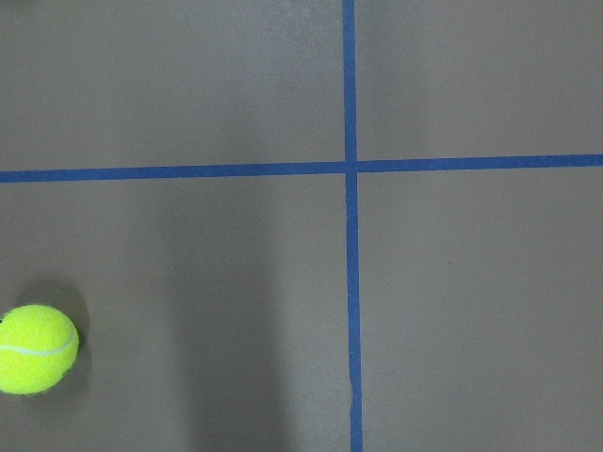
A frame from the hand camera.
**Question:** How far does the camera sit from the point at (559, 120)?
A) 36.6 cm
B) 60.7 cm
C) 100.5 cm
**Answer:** A

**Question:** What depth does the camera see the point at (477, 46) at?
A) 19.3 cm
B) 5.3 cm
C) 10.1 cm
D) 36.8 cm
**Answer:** D

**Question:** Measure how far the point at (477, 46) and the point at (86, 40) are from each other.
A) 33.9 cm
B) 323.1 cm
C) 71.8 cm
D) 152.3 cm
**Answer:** A

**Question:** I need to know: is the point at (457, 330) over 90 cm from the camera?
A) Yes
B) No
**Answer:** B

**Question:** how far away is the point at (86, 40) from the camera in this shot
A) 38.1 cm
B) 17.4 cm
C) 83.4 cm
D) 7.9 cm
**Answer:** A

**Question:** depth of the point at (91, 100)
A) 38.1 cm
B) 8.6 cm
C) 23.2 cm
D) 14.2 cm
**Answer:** A

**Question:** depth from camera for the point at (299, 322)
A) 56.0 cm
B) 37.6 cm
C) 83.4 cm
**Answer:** B

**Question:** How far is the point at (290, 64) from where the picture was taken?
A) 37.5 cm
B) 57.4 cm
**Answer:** A

